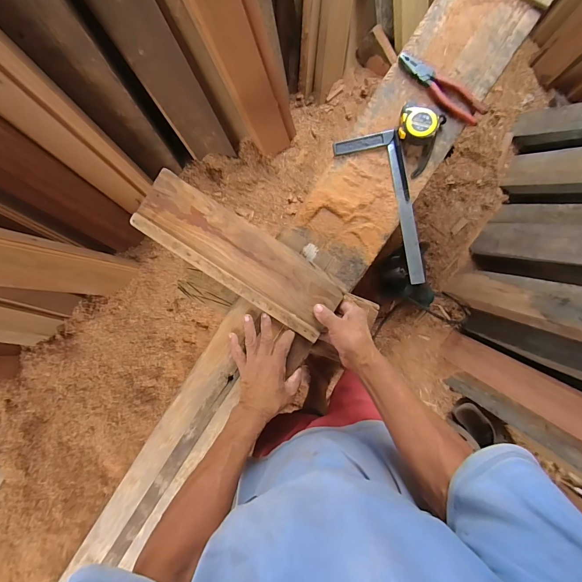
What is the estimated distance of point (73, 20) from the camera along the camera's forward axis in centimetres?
53.3

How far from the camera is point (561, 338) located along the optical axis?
0.854 m

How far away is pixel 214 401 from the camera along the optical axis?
59.8cm

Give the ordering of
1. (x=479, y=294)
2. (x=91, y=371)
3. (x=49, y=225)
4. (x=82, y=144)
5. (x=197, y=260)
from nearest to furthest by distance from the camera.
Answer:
1. (x=197, y=260)
2. (x=82, y=144)
3. (x=49, y=225)
4. (x=91, y=371)
5. (x=479, y=294)

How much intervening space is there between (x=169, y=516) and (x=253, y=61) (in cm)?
83.2

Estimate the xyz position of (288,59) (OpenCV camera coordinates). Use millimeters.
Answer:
(-9, -705, 981)

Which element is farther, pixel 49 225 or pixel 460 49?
pixel 49 225

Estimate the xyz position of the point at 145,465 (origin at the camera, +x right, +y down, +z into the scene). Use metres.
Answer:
(-0.270, 0.323, 0.609)

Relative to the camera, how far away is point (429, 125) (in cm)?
58.3

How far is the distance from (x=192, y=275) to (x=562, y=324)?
840 millimetres

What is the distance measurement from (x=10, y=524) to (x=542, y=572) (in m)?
1.033

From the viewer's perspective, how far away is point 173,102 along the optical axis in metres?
0.757

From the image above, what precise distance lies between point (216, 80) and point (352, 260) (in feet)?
1.713

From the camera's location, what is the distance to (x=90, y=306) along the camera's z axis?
0.889 m

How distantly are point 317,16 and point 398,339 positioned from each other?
1.030m

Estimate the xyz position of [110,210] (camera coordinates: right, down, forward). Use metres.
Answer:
(-0.455, -0.204, 0.817)

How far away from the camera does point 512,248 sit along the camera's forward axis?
969 mm

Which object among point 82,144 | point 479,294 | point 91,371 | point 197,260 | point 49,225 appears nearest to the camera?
point 197,260

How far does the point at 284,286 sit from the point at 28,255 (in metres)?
0.520

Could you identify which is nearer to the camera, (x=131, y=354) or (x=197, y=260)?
(x=197, y=260)

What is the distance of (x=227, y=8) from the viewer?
595mm

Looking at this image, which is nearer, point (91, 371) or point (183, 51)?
point (183, 51)

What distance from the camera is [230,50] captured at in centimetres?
66.0
